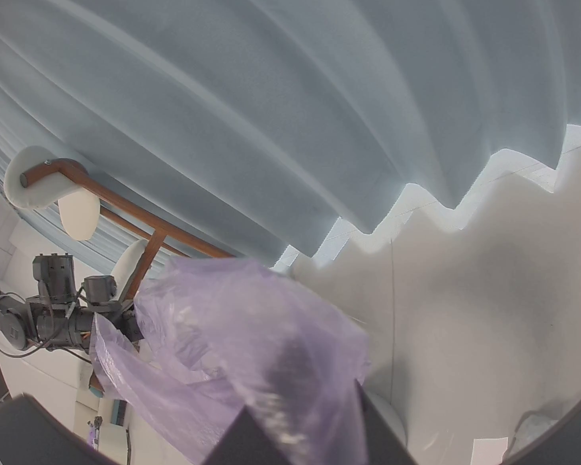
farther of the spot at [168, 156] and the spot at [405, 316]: spot at [168, 156]
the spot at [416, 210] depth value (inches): 15.0
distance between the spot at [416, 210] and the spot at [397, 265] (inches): 5.0
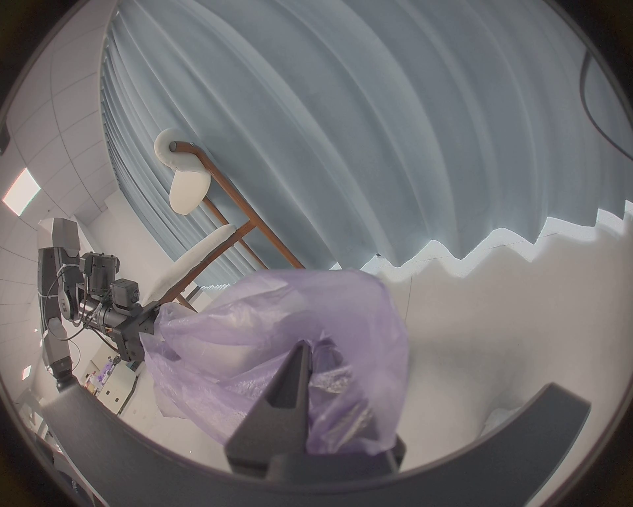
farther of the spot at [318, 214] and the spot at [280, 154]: spot at [318, 214]
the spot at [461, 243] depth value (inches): 13.9
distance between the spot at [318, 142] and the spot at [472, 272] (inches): 19.5
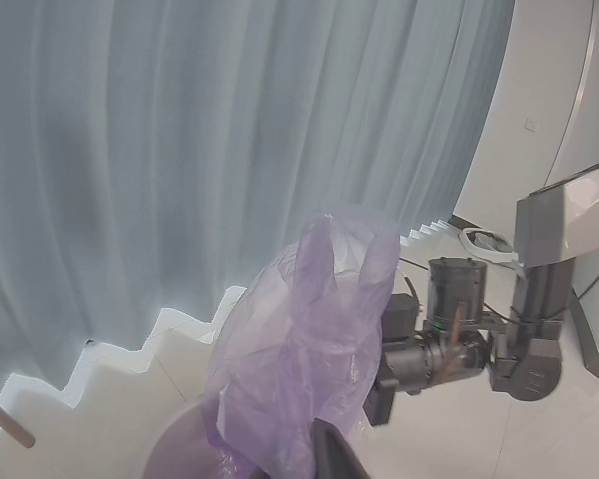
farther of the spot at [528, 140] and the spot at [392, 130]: spot at [528, 140]
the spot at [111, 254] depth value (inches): 15.3
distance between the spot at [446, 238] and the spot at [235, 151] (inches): 63.6
